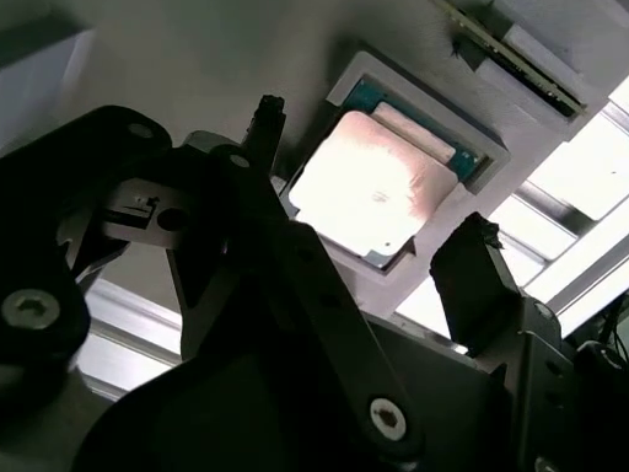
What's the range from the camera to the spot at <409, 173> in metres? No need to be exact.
approx. 0.15 m
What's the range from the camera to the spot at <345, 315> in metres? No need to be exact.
approx. 0.08 m
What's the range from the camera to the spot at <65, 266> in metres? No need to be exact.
approx. 0.07 m
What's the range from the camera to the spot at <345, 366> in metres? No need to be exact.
approx. 0.07 m
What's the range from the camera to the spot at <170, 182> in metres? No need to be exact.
approx. 0.10 m
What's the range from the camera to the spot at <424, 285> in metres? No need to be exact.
approx. 0.20 m
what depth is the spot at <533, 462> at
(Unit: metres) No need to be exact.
approx. 0.07 m
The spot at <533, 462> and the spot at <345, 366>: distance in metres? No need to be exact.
approx. 0.03 m
